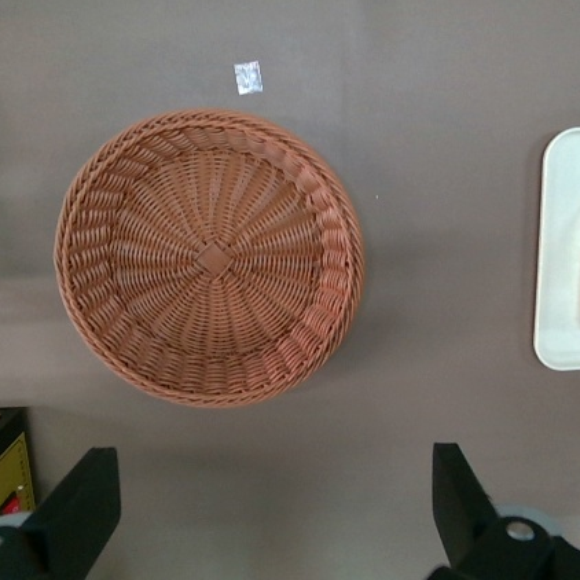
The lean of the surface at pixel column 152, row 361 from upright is 30°.
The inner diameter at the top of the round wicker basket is 27.1 centimeters.
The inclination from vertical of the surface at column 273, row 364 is 32°.
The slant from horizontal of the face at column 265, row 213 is 1°.
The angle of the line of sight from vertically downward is 15°.
